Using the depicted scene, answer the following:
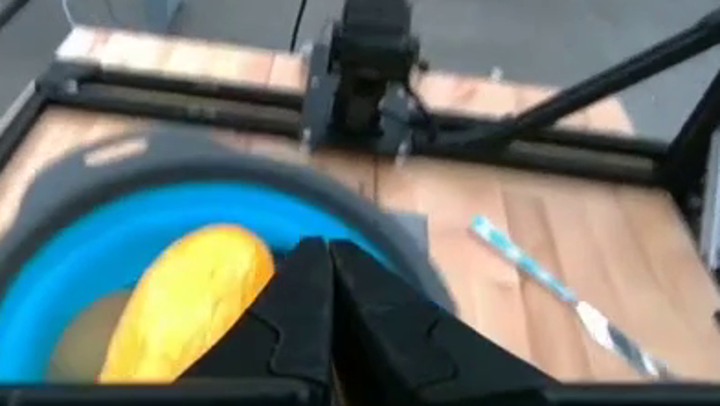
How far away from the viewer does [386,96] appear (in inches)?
28.10

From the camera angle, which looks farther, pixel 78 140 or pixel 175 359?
pixel 78 140

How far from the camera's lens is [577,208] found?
686 millimetres

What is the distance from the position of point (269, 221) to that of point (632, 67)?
18.43 inches

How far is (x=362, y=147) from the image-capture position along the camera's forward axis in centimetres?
68.0

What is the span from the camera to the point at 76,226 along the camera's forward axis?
10.47 inches

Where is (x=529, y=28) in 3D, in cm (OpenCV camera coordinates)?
(78.7, -82.3, 288.1)

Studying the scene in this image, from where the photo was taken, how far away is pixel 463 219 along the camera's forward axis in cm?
64.2

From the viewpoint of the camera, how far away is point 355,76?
25.10 inches

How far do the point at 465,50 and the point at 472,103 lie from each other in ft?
6.377

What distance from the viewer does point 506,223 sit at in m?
0.649

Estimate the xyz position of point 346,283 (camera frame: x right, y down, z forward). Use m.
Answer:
(-0.002, 0.012, 0.087)

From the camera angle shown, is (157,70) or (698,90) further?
(698,90)

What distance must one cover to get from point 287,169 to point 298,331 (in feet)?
0.769

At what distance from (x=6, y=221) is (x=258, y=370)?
563 mm

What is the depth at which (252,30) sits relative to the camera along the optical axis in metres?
2.530

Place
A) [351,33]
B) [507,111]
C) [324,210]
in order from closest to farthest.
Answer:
1. [324,210]
2. [351,33]
3. [507,111]

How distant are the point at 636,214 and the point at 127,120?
57.7 centimetres

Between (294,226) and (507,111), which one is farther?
(507,111)

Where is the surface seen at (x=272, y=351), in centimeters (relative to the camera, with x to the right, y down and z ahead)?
(-1.0, 1.6, 6.6)

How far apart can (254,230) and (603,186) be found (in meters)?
0.531

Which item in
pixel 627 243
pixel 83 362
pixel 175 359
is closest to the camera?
pixel 175 359

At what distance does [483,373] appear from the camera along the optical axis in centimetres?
6.4
